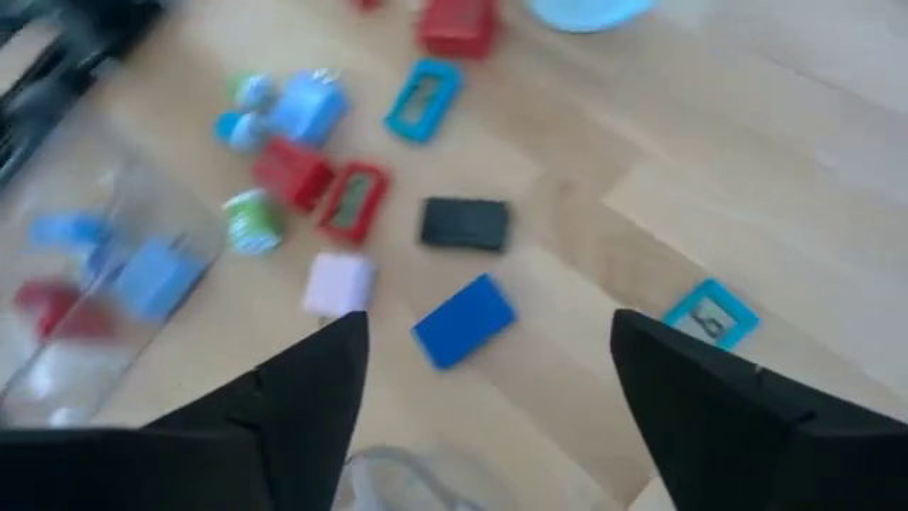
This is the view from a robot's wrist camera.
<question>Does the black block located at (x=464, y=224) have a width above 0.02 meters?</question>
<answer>yes</answer>
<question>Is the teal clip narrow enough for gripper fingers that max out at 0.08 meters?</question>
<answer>yes</answer>
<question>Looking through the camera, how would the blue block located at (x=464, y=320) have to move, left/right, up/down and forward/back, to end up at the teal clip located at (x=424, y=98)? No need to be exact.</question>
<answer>left 0.03 meters, then up 0.17 meters, then forward 0.06 meters</answer>
